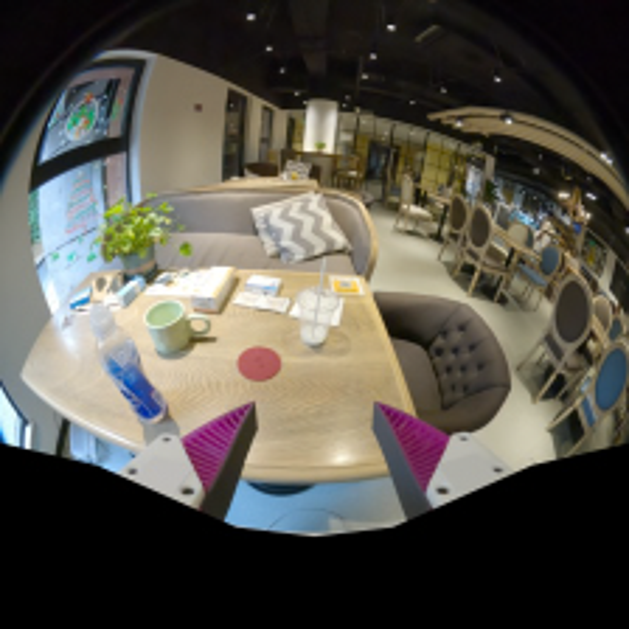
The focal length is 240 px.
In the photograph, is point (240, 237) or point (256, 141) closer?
point (240, 237)

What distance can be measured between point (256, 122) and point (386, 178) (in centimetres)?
345.6

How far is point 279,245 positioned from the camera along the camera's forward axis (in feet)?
4.45

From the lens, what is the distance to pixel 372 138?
15.975ft

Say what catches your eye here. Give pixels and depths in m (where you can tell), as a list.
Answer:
- dark armchair (450, 360): 0.803 m
- round red coaster (259, 363): 0.485 m
- grey sofa (217, 214): 1.499 m
- clear water bottle (127, 374)
- green mug (169, 327): 0.432 m
- glass (318, 318)

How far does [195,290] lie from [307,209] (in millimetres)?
1019

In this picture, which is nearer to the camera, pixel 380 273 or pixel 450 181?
pixel 380 273

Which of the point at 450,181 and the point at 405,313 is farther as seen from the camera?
the point at 450,181

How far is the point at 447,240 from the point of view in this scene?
2809mm

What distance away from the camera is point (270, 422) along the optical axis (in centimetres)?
38.3

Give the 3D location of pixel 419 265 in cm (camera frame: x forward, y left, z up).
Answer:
(280.5, -128.0, 59.1)

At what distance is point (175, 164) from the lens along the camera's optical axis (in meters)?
1.90

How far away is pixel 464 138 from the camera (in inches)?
160.33

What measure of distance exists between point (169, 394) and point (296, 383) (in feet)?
0.82

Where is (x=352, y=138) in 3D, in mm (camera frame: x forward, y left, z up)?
(4911, -903, 4329)

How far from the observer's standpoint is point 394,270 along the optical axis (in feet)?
8.47

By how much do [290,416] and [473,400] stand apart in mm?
531

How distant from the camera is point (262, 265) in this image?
1297 mm
